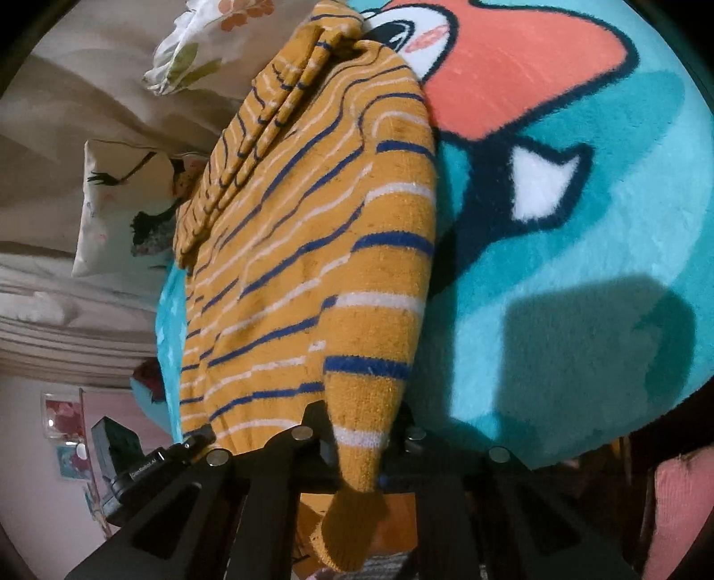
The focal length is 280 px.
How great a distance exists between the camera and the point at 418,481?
0.206 feet

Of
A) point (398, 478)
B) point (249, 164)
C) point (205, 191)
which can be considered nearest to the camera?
point (398, 478)

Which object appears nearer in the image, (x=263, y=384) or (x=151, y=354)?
(x=263, y=384)

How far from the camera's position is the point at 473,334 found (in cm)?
9.4

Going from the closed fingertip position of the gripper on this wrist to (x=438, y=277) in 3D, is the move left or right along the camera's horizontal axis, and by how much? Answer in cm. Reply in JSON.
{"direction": "right", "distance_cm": 3.3}

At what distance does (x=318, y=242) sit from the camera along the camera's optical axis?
0.473 feet

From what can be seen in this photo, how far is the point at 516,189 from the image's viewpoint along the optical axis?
84 mm

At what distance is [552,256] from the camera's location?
0.246 ft

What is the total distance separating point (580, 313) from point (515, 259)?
3.1 centimetres

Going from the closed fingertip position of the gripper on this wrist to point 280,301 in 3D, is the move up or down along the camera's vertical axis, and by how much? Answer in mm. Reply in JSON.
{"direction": "up", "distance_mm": 39}

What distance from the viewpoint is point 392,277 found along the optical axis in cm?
8.3

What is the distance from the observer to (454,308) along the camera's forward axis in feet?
0.329

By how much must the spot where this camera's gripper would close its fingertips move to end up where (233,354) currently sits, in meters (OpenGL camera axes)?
(-0.095, -0.001, -0.069)

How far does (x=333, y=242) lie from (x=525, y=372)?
4.14 inches

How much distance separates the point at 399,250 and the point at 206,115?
19.99 inches

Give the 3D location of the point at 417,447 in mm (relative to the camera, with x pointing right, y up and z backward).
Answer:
(20, -43, -75)

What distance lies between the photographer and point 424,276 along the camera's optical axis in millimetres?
85

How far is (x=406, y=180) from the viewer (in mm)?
89

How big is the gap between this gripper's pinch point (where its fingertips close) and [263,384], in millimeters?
69

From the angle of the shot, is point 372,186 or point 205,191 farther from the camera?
point 205,191

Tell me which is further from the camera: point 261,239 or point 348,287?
point 261,239

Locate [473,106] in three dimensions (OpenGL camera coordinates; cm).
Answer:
(5.7, 9.4, -9.5)

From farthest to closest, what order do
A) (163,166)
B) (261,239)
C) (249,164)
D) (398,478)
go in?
(163,166)
(249,164)
(261,239)
(398,478)

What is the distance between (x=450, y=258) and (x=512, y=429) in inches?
2.74

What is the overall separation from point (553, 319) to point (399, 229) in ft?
0.198

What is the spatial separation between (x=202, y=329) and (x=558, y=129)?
1.059 ft

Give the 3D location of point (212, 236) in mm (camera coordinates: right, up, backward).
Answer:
(-170, 84, -293)
